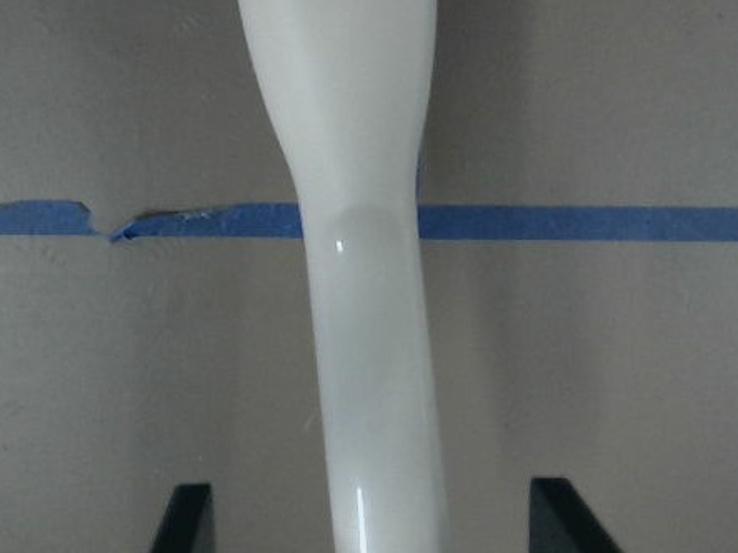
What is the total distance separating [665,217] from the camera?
216 mm

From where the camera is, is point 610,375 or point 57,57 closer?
point 57,57

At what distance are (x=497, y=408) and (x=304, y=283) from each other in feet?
0.228

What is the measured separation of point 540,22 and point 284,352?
11.2 centimetres

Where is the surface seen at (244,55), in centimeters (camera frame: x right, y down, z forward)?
(-3.1, -5.5, 18.9)

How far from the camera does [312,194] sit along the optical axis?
0.490 feet

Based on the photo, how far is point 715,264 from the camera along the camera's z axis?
8.75 inches

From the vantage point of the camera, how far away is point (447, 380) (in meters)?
0.229

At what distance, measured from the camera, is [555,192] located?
0.210m

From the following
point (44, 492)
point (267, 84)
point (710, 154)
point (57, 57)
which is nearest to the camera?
point (267, 84)

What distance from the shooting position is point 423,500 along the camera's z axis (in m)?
0.153

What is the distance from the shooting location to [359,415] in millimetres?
149

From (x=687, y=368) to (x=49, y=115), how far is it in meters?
0.192

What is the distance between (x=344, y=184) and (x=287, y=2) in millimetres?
35

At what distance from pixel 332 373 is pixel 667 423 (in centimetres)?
13.4

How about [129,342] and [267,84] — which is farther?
[129,342]

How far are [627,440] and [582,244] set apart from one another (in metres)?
0.066

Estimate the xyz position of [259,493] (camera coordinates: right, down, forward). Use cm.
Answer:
(-3.4, 6.7, 23.8)

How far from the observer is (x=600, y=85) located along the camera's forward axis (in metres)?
0.200

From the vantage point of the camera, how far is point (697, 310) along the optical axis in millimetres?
227

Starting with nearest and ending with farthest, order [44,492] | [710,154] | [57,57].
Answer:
[57,57] < [710,154] < [44,492]

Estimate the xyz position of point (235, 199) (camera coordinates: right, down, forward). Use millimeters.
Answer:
(-35, -21, 203)

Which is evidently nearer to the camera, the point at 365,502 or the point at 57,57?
the point at 365,502
